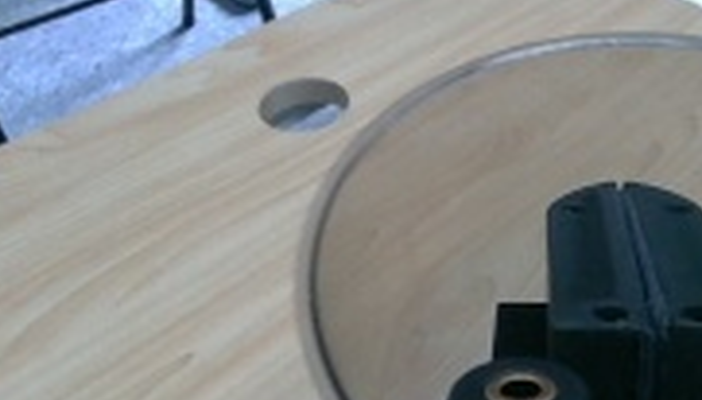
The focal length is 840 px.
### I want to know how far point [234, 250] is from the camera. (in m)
Approximately 0.41 m.

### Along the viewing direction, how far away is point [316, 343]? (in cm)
The depth is 17 cm.

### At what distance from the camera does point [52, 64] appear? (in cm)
Approximately 167 cm.

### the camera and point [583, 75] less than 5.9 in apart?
nope

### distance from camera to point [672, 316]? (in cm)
Looks like 8 cm.

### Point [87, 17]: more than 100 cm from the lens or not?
yep

